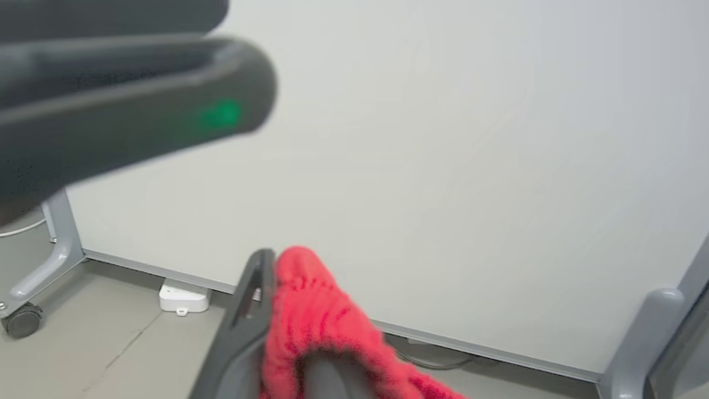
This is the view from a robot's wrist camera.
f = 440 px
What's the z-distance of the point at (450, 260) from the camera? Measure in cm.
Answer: That's 62.3cm.
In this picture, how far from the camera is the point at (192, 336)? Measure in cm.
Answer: Roughly 71.9cm from the viewpoint.
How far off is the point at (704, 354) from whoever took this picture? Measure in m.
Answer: Approximately 0.601m.
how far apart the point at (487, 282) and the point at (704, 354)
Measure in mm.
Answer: Close to 285mm.
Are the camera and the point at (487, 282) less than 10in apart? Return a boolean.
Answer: False
